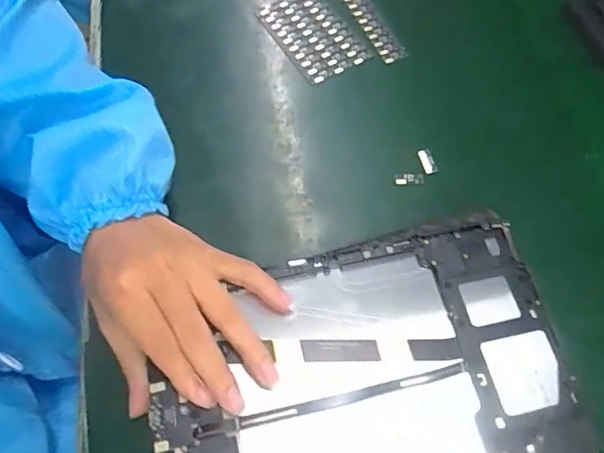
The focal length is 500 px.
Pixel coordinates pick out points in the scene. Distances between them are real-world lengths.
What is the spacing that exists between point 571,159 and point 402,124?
132 mm

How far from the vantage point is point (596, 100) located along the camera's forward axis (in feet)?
1.325

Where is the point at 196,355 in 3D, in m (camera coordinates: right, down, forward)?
(-0.057, 0.070, 0.268)

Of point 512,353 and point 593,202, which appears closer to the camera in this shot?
point 512,353

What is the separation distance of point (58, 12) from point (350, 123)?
237 millimetres

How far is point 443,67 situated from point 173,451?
0.365 m

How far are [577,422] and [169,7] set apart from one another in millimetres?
457

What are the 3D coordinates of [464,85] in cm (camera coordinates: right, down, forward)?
(13.8, -12.0, 42.0)

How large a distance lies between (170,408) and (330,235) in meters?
0.161

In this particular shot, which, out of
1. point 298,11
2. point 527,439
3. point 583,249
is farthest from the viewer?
point 298,11

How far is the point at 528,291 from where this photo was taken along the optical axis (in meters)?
0.310

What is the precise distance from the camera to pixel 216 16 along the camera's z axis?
1.483 feet

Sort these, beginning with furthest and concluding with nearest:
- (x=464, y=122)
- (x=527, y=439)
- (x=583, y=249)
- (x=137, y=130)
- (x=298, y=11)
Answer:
(x=298, y=11)
(x=464, y=122)
(x=583, y=249)
(x=137, y=130)
(x=527, y=439)

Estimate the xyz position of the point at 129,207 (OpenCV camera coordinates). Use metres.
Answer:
(-0.107, -0.012, 0.309)

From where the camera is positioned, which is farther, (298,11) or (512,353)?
(298,11)

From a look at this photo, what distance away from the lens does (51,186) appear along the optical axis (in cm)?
29.9

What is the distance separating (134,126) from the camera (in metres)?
0.307

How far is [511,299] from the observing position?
308 mm

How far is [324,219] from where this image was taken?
0.368 metres

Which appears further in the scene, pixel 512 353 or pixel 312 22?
pixel 312 22

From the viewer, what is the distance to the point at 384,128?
1.321 feet

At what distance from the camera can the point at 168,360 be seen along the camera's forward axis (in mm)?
267

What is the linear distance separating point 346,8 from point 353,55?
0.058 meters
